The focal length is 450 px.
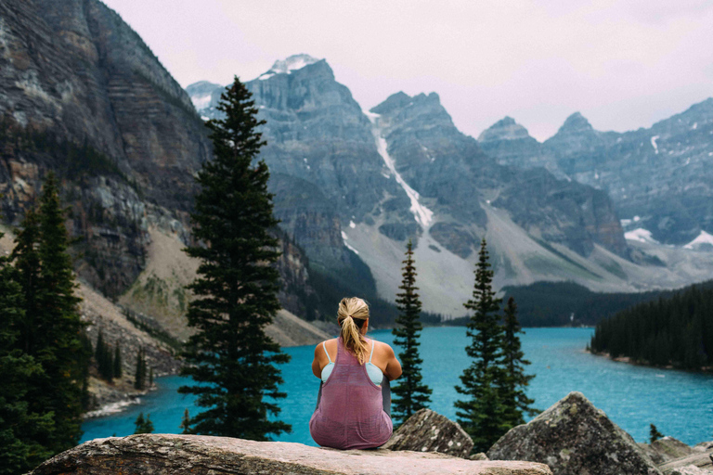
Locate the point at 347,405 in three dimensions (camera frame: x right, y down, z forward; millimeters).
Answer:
(-119, 2266, 6105)

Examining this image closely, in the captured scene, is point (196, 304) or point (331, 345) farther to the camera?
point (196, 304)

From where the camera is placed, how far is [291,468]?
16.4ft

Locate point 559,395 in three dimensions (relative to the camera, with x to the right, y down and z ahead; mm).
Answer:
(32896, 25669, 73625)

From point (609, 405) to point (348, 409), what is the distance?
7818 centimetres

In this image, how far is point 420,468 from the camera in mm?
5230

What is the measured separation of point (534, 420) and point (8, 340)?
791 inches

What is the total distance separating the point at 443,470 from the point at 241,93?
2298cm

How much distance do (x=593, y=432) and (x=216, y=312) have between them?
17.4m

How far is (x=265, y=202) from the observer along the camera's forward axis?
2245 cm

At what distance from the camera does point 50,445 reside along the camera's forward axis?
2483 cm

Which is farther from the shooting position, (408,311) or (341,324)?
(408,311)

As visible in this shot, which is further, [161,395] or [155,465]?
[161,395]

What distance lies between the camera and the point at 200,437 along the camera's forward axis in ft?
17.8

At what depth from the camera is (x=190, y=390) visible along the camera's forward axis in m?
21.3

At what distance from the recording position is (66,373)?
90.3 feet

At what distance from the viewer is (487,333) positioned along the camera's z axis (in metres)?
37.7

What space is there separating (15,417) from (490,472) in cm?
2260

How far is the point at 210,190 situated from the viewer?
72.9 feet

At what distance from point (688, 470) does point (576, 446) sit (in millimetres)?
1897

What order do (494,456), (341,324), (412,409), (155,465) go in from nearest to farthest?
(155,465) → (341,324) → (494,456) → (412,409)

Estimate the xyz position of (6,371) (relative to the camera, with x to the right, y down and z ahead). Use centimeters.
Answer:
(-1424, 547, 1850)

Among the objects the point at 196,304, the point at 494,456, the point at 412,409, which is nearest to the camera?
the point at 494,456
